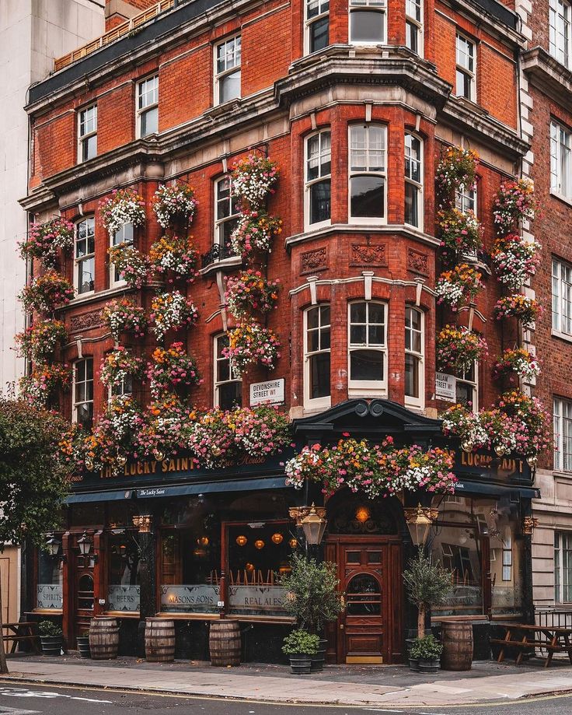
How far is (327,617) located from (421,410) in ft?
15.3

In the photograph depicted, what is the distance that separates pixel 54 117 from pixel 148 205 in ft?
20.5

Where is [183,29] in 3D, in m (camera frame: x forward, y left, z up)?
(26.66, 2.59, 8.29)

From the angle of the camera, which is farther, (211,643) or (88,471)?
(88,471)

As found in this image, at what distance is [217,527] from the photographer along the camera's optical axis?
2381 cm

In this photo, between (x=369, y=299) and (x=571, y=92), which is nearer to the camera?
(x=369, y=299)

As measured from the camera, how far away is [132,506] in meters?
26.0

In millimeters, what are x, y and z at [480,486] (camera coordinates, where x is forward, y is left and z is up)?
(23156, -4284, -2839)

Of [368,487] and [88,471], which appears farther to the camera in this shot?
[88,471]

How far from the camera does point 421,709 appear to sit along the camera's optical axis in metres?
16.1

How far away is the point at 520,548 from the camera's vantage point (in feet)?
81.8

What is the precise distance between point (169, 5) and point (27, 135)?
6621 millimetres

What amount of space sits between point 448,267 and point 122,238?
889cm

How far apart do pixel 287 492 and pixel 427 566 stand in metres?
3.30

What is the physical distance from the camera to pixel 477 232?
23328 millimetres

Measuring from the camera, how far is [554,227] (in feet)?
90.2

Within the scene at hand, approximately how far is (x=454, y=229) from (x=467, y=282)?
48.6 inches

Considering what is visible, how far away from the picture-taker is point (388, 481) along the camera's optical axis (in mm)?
20328

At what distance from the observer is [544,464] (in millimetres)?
25969

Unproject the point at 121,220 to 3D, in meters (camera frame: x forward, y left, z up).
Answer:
(26.11, 4.08, 3.39)

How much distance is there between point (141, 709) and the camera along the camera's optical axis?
641 inches
